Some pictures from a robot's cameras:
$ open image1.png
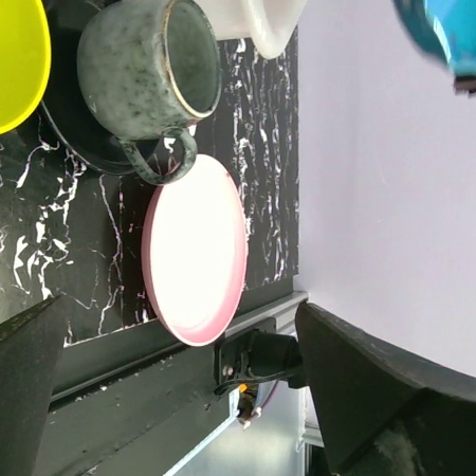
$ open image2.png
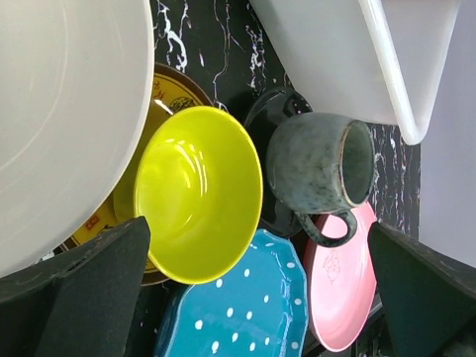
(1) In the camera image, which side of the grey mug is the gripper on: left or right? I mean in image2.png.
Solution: left
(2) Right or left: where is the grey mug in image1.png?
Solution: left
